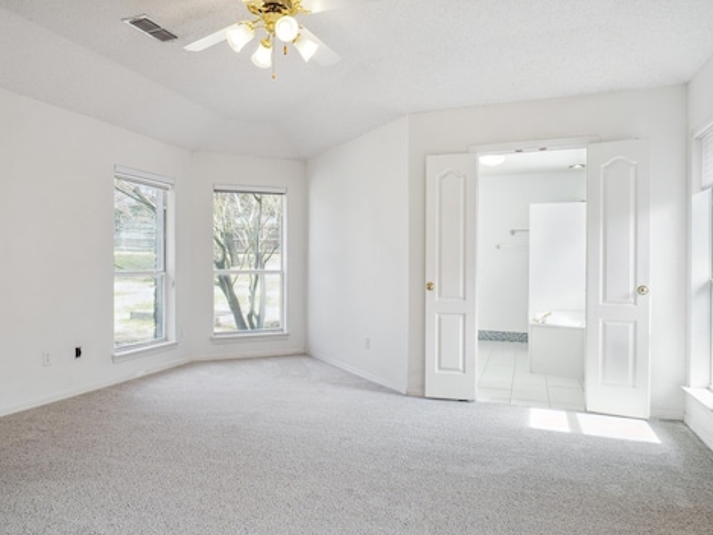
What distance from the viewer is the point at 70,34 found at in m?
3.29

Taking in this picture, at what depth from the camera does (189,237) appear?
5.57m

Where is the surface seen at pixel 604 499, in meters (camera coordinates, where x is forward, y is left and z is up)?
(2.59, -1.18, -1.11)

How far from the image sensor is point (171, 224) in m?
5.38

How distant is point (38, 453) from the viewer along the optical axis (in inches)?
114

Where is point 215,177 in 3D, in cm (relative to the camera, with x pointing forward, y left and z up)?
(577, 160, 102)

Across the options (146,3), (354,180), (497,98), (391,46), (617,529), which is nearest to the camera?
(617,529)

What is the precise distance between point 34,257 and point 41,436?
4.68 feet

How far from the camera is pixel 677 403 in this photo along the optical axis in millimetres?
3969

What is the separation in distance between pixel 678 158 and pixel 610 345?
56.4 inches

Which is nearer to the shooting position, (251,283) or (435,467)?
(435,467)

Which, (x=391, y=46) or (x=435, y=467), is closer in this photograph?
(x=435, y=467)

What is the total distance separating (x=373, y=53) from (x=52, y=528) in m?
3.34

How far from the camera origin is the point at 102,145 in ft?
14.7

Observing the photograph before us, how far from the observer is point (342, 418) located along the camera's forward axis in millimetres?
3770

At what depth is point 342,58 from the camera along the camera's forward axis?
376 cm

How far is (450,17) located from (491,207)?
4.78m

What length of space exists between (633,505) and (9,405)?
158 inches

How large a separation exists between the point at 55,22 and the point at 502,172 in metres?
5.78

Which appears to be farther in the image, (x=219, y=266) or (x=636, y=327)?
(x=219, y=266)

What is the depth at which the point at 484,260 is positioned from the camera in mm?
7694

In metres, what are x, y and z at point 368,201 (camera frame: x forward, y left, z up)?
(5.14, -0.11, 0.65)

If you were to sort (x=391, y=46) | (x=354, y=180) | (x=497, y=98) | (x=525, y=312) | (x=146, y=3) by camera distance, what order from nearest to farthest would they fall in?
(x=146, y=3) → (x=391, y=46) → (x=497, y=98) → (x=354, y=180) → (x=525, y=312)
